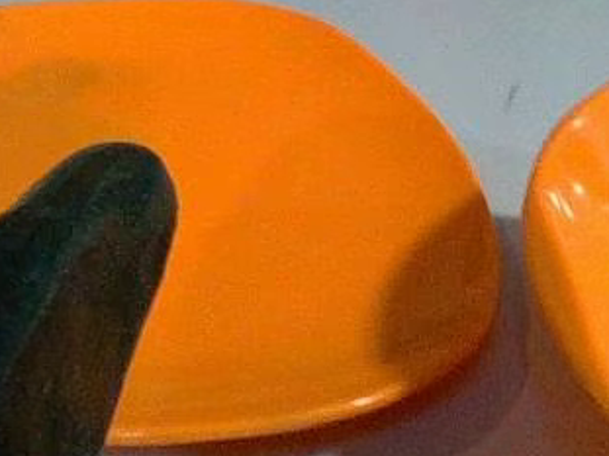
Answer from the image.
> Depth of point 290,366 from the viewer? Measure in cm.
about 17.4 centimetres
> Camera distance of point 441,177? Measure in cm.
about 24.3 centimetres
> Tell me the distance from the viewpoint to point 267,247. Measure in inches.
about 8.4 inches
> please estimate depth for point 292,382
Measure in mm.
about 168 millimetres
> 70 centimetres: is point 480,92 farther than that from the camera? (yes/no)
no
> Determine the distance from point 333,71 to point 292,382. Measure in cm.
about 15.8 centimetres
